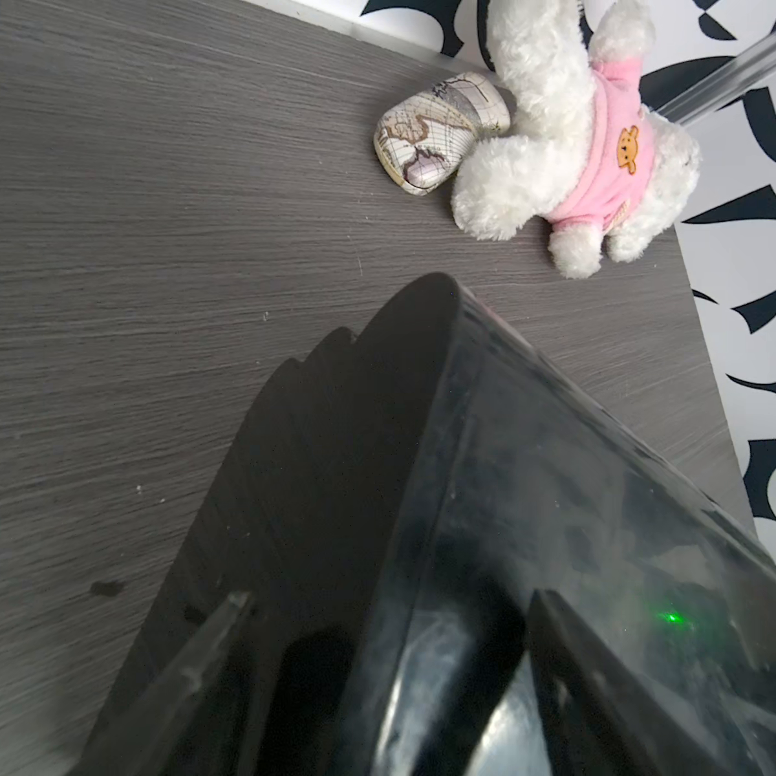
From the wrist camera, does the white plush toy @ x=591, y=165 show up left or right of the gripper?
That's right.

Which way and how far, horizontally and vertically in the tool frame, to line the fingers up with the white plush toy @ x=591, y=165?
Shift 18.4 cm to the right and 6.8 cm up.

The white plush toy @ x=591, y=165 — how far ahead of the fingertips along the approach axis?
About 36.3 cm, forward only.

